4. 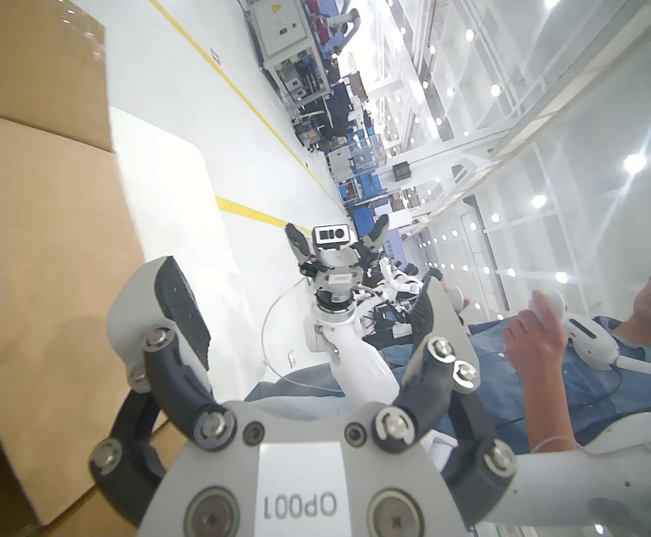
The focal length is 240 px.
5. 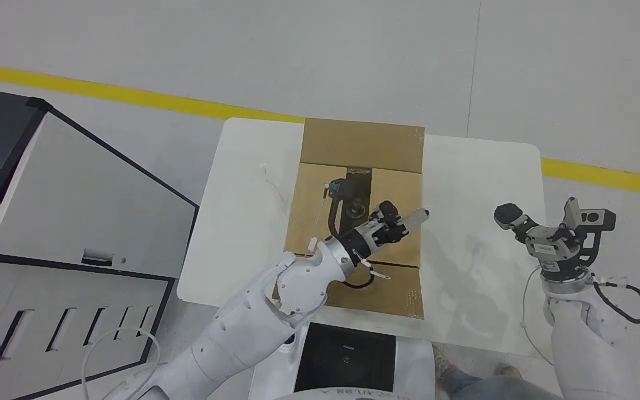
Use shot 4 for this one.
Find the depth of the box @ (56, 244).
0.15 m.

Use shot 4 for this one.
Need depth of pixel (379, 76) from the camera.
6.93 m.

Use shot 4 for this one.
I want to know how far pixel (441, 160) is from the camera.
6.45 m.

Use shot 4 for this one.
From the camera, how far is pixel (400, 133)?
7.40 m.

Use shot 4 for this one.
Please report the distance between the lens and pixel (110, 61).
1.10 m.

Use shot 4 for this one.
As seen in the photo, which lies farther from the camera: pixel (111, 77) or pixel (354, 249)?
Pixel (111, 77).

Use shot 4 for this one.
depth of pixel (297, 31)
3.38 m.

